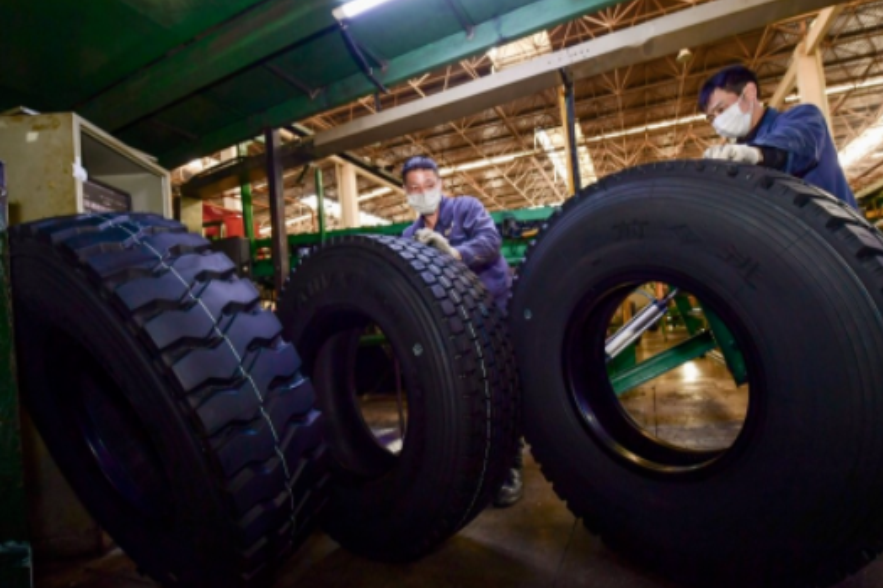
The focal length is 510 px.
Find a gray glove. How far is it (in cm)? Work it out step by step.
Position in the image: (735, 154)
Opposite edges: (705, 152), (760, 155)
Size in the image = sqrt((760 - 705)^2 + (155 - 152)^2) = 55 px
True size: about 15.7 cm
Depth = focal length * true size / size in the image = 510 * 15.7 / 55 = 145.6 cm
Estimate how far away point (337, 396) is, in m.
1.783
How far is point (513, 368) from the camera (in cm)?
150.0
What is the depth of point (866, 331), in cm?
106.2
